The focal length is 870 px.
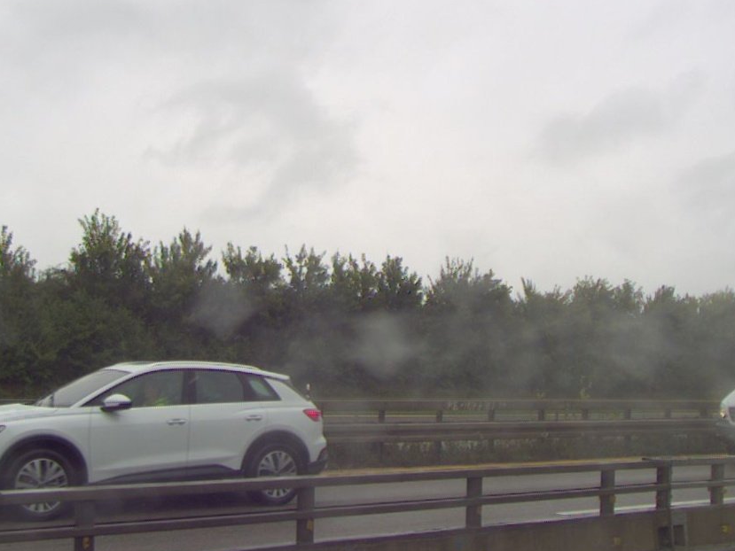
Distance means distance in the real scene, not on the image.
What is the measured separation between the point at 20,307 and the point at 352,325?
18.0 m

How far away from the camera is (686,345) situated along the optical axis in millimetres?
62976

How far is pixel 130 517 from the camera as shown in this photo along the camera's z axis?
860 cm

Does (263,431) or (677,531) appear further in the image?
(263,431)

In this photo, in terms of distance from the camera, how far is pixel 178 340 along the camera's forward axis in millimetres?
40468

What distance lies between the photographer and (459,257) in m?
52.1

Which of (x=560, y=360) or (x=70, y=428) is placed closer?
(x=70, y=428)

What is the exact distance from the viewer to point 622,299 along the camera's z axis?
5909cm

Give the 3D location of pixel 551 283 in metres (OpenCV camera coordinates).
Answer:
(11.31, 0.62, 56.20)

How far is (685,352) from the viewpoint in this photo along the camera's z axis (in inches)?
2480

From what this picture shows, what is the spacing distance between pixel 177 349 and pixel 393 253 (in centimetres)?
1434

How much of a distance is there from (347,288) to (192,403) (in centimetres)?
3741

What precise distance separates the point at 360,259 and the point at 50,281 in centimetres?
1707

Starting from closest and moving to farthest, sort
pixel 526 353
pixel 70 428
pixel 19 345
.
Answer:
pixel 70 428 → pixel 19 345 → pixel 526 353

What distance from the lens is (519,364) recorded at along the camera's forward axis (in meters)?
52.7

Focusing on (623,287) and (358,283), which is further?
(623,287)

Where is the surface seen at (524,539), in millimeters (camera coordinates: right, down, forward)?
(1213, 1977, 6809)

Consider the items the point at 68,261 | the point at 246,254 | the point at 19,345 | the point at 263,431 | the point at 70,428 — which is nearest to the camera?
the point at 70,428

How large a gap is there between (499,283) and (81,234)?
24.2 m

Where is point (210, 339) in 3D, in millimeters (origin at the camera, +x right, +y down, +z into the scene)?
(-7576, 2931, 41470)

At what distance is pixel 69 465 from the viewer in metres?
8.68

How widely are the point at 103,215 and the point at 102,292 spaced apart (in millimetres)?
4555

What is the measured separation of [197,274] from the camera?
42839mm
